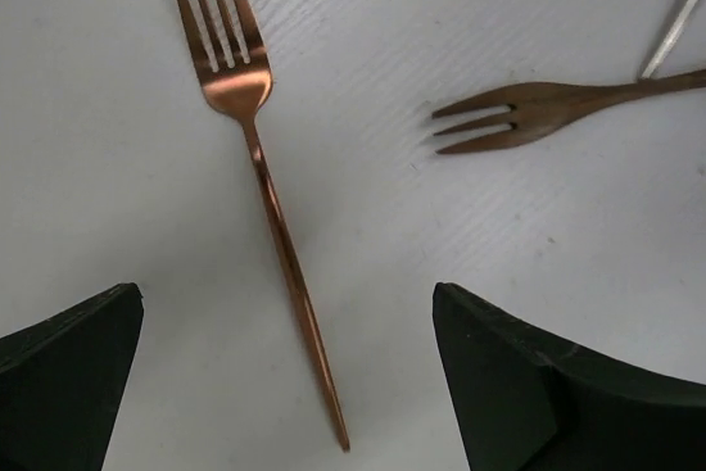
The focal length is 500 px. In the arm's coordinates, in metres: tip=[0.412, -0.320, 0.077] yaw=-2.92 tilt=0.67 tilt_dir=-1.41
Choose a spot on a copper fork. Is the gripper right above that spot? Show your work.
Copper fork: pixel (271, 200)
Going straight down, the gripper lands at: (282, 250)
Error right in the picture: about -0.004 m
Error up in the picture: about 0.020 m
Picture right, in the arm's axes = (cos(yaw), sin(yaw)) = (cos(-2.92), sin(-2.92)) = (-0.976, -0.220)
Picture up, in the arm's axes = (-sin(yaw), cos(yaw)) = (0.220, -0.976)
Move = error right * picture right + error up * picture up = -0.004 * (-0.976, -0.220) + 0.020 * (0.220, -0.976) = (0.008, -0.019) m
Target = tip + move = (0.412, -0.320) + (0.008, -0.019) = (0.420, -0.339) m
Length of the move = sqrt(0.008^2 + (-0.019)^2) = 0.021 m
Lined up (within 0.02 m)? 0.021 >= 0.02, so no
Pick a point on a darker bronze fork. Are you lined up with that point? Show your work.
Darker bronze fork: pixel (543, 111)
Going straight down, the gripper lands at: (282, 250)
Error right in the picture: about 0.102 m
Error up in the picture: about 0.054 m
Picture right, in the arm's axes = (cos(yaw), sin(yaw)) = (cos(-2.92), sin(-2.92)) = (-0.976, -0.220)
Picture up, in the arm's axes = (-sin(yaw), cos(yaw)) = (0.220, -0.976)
Move = error right * picture right + error up * picture up = 0.102 * (-0.976, -0.220) + 0.054 * (0.220, -0.976) = (-0.088, -0.075) m
Target = tip + move = (0.412, -0.320) + (-0.088, -0.075) = (0.324, -0.395) m
Length of the move = sqrt((-0.088)^2 + (-0.075)^2) = 0.116 m
Lined up (within 0.02 m)? 0.116 >= 0.02, so no
